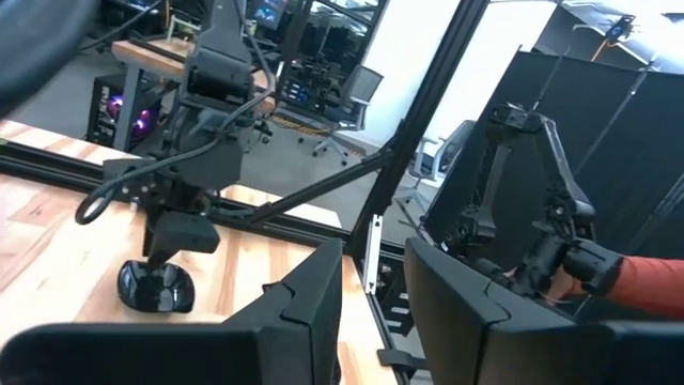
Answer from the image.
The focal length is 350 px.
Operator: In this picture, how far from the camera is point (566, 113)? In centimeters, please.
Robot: 212.4cm
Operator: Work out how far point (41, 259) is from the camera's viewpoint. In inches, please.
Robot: 16.6in
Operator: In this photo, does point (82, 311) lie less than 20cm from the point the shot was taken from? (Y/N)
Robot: N
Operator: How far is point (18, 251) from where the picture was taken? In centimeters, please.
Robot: 41.9cm
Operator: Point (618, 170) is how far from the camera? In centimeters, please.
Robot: 177.6cm
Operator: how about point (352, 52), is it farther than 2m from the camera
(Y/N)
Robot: Y
